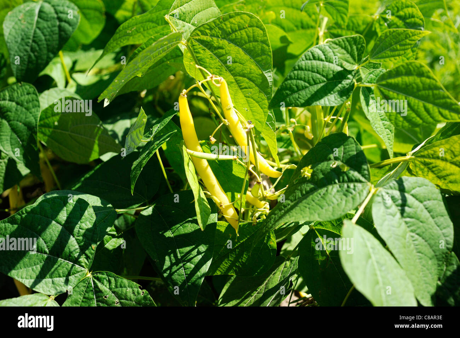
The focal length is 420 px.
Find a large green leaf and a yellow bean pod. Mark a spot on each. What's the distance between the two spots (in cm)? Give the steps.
Large green leaf: at (415, 230), depth ≈ 30.1 cm
Yellow bean pod: at (203, 162), depth ≈ 36.3 cm
Offset in the image plane ≈ 16.2 cm
Depth offset = 36.3 - 30.1 = 6.2 cm
Distance = sqrt(offset in the image plane^2 + depth offset^2) = sqrt(16.2^2 + 6.2^2) = 17.3 cm
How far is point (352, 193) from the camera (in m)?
0.304
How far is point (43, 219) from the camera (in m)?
0.358
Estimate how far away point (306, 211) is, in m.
0.292
